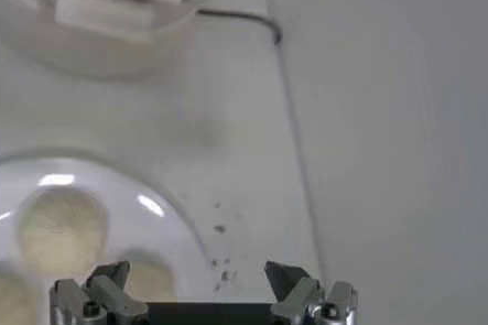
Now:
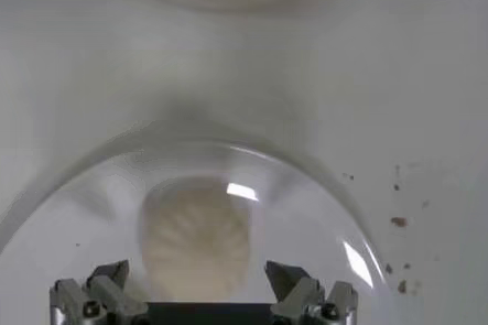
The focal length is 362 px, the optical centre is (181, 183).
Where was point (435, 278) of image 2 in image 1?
[247, 270]
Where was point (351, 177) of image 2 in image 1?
[186, 196]
